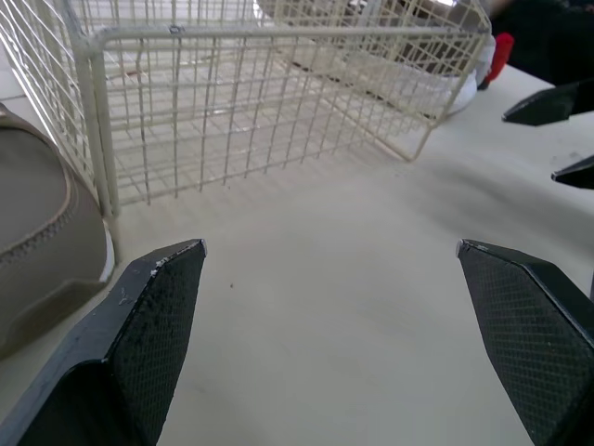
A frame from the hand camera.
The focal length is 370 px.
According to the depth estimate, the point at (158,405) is 7cm from the camera.
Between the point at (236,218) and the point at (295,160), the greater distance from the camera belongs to the point at (295,160).
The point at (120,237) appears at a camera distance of 18cm.
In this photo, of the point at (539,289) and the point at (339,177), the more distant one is the point at (339,177).
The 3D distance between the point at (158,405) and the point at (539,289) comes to 8cm.
